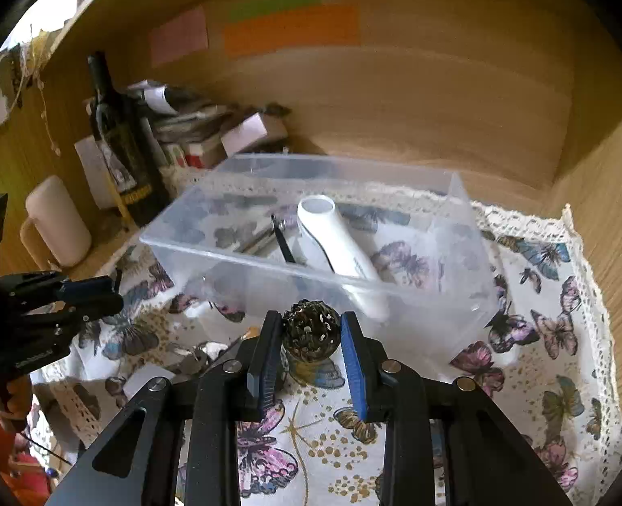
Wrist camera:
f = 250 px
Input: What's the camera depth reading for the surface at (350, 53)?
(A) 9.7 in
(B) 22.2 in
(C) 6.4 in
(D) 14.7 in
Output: A
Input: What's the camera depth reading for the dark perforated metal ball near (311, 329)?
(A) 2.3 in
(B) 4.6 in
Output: B
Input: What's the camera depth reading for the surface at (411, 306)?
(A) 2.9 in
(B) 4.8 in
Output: B
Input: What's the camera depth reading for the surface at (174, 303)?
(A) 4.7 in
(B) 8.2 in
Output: B
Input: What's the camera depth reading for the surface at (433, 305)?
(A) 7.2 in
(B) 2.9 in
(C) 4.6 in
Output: C
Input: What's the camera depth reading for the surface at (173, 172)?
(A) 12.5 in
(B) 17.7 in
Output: A
